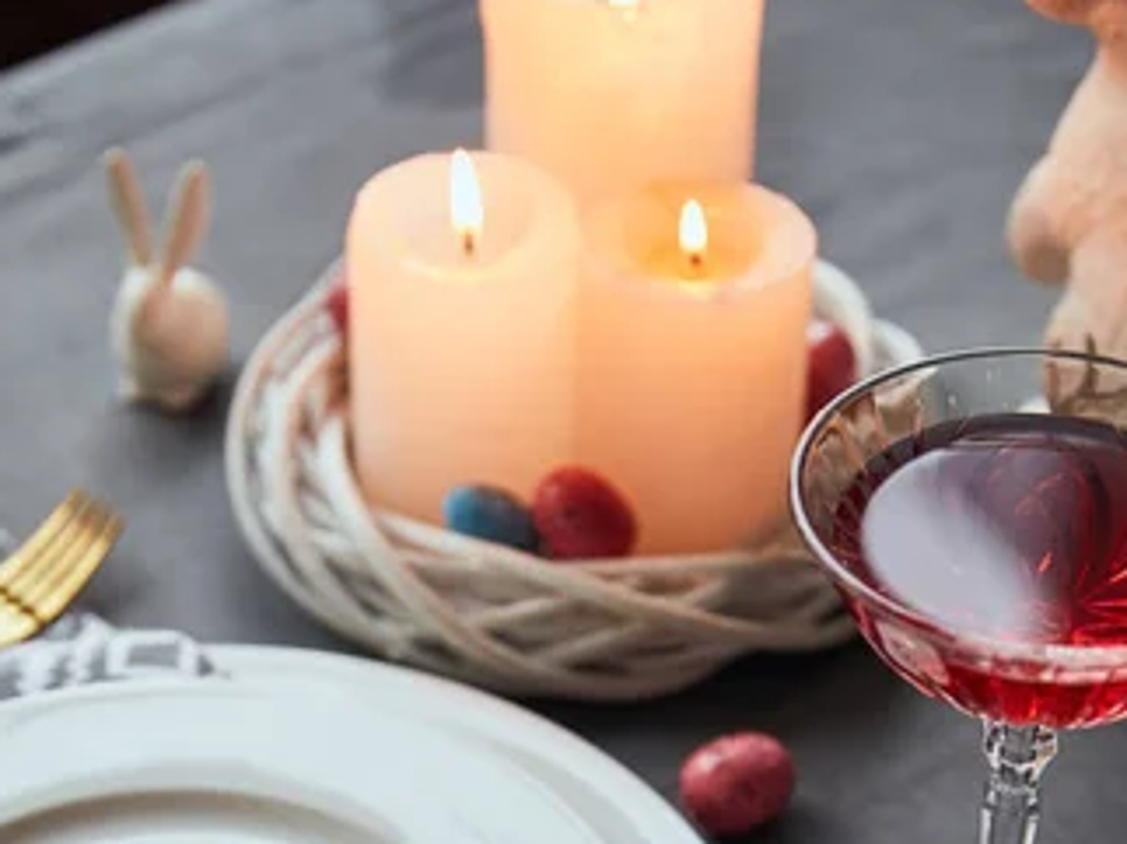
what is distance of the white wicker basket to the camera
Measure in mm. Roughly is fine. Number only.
1108
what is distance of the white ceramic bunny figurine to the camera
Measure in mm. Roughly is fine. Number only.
1218
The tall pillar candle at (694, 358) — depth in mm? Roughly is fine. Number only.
1120
